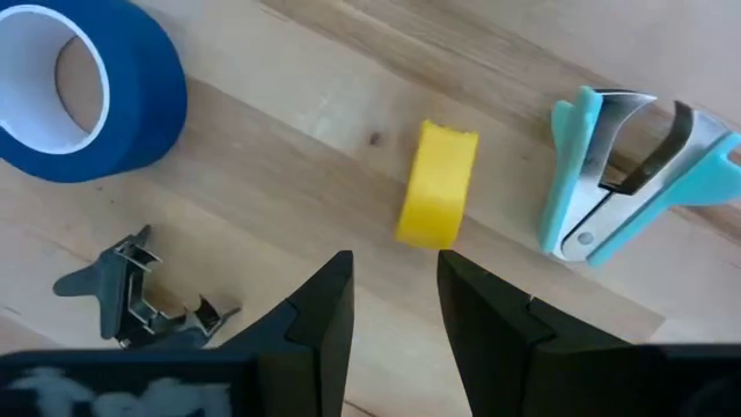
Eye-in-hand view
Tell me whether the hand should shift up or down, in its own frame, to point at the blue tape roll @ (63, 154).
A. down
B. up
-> B
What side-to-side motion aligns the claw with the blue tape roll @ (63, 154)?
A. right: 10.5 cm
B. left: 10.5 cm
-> B
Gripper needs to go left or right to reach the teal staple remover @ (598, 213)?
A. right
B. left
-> A
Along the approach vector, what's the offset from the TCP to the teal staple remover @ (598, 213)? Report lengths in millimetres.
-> 8 mm.
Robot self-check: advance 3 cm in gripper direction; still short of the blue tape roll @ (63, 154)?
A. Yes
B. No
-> B
